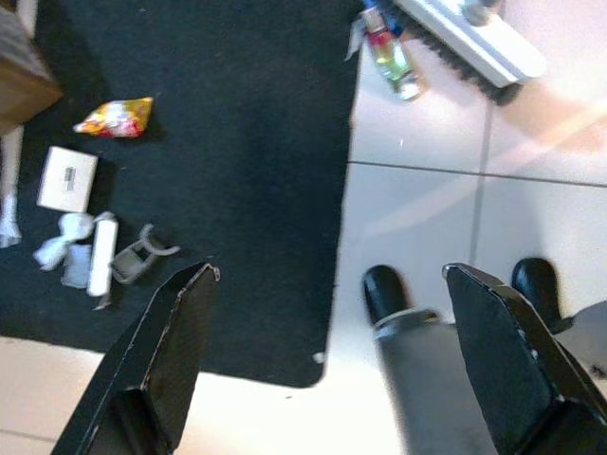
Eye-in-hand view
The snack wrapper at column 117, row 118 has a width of 6.1 cm.
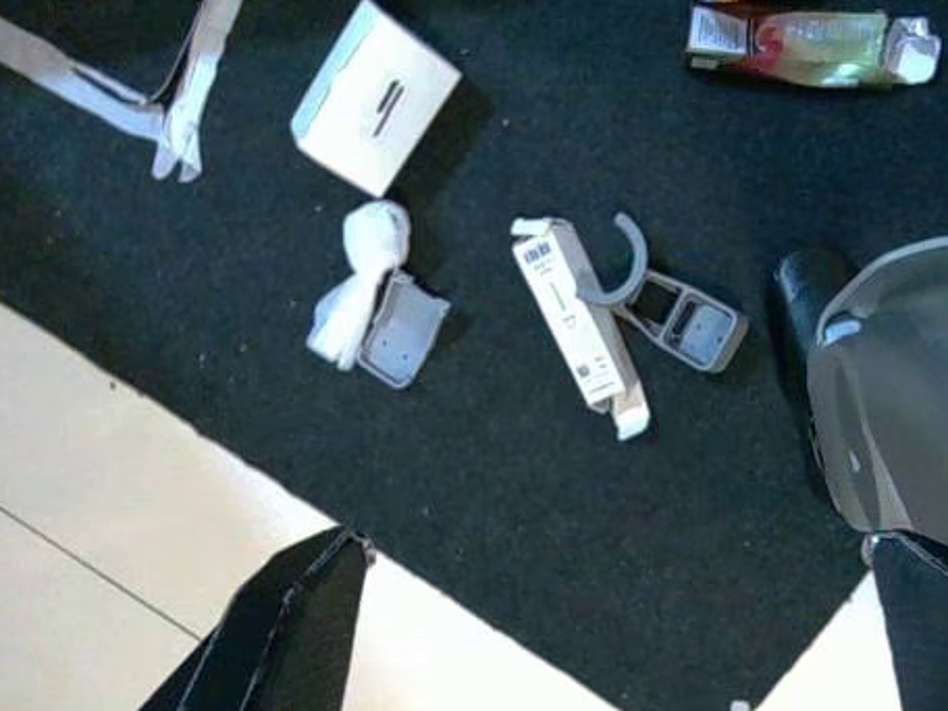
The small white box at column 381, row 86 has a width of 7.7 cm.
